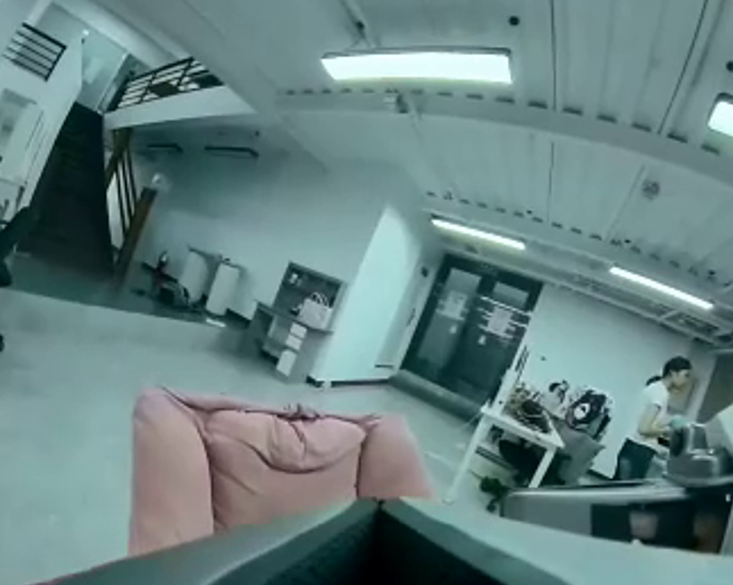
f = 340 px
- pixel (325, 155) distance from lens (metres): 4.2
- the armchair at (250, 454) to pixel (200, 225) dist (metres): 5.0
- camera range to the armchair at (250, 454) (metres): 0.5
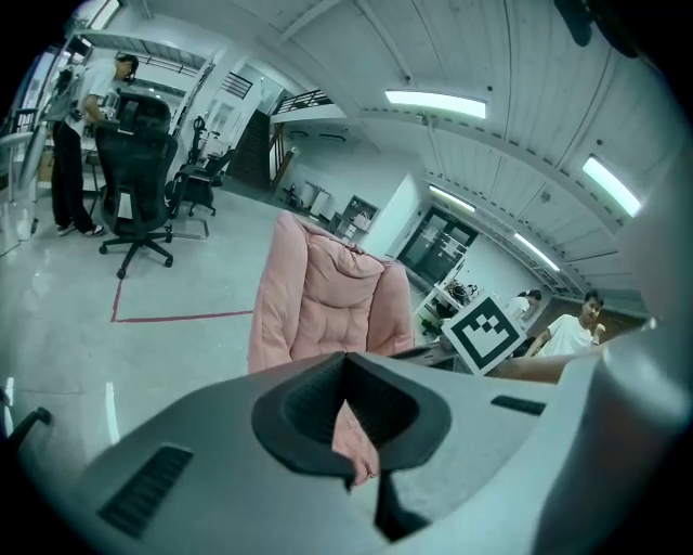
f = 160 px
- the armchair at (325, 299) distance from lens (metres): 0.6
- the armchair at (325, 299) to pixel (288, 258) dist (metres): 0.2
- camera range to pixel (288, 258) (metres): 0.4
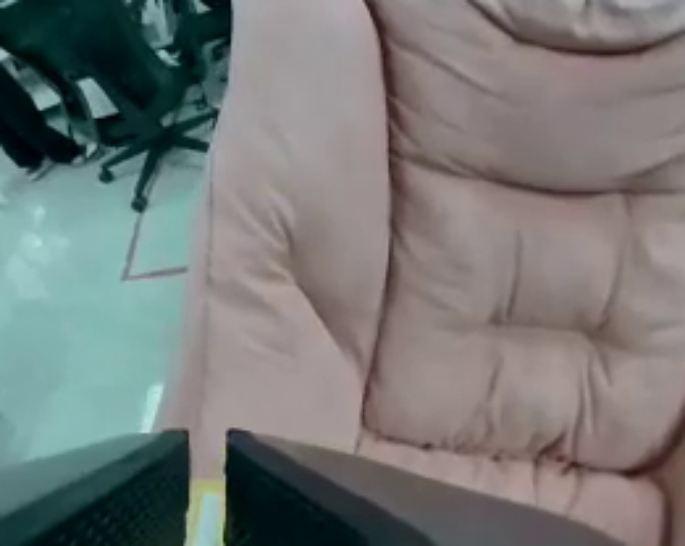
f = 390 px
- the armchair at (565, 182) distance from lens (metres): 0.4
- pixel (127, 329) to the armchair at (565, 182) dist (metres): 1.2
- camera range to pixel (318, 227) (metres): 0.3
